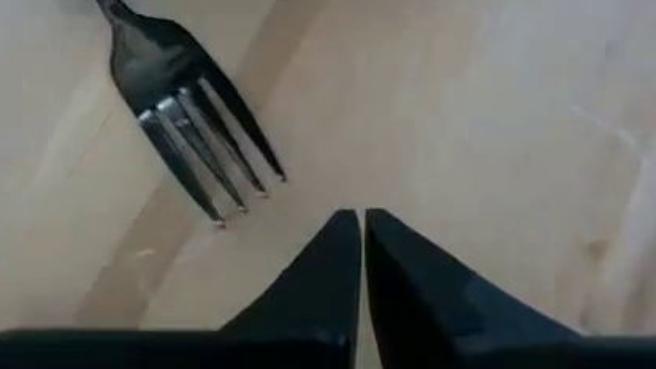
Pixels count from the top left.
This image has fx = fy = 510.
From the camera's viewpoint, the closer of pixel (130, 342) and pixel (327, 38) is pixel (130, 342).
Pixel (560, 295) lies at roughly 117 mm from the camera.
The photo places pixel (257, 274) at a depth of 123 mm.
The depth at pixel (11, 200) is 131 mm.
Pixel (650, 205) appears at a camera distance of 120 mm.
